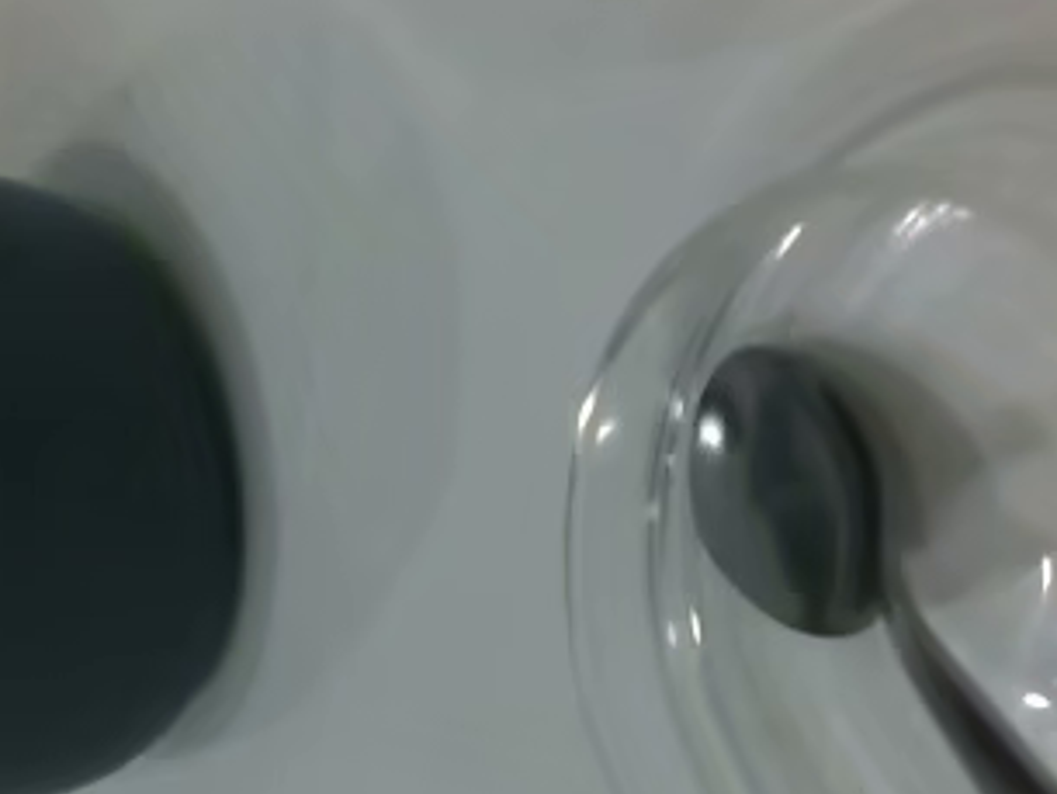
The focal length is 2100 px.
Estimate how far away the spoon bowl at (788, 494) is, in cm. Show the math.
True span: about 2.6 cm
Edges: (774, 347), (790, 624)
Span in the image = sqrt((790 - 774)^2 + (624 - 347)^2) = 277 px
Distance from the camera = focal length * true span / span in the image = 2100 * 2.6 / 277 = 19.7 cm
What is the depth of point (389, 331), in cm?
26.0
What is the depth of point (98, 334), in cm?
28.3
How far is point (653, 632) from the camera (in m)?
0.230
